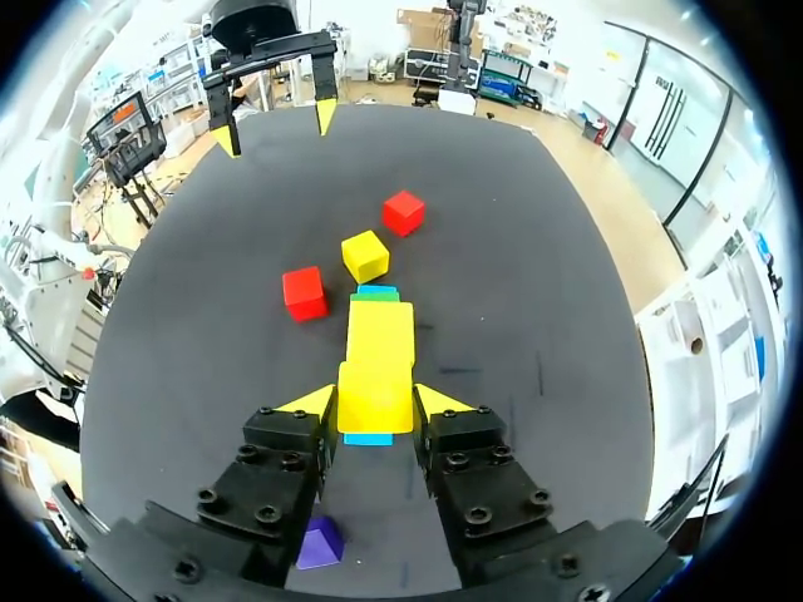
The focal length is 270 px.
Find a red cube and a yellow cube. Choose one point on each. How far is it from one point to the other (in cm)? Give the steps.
Red cube: at (403, 213), depth ≈ 24.4 cm
Yellow cube: at (366, 257), depth ≈ 21.5 cm
Gap across the image ≈ 5.6 cm
Depth gap = 24.4 - 21.5 = 2.9 cm
Total distance = √(gap across the image² + depth gap²) = √(5.6² + 2.9²) = 6.3 cm
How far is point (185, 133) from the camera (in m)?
1.84
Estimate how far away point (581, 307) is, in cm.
22.4
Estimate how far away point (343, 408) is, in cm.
9.6
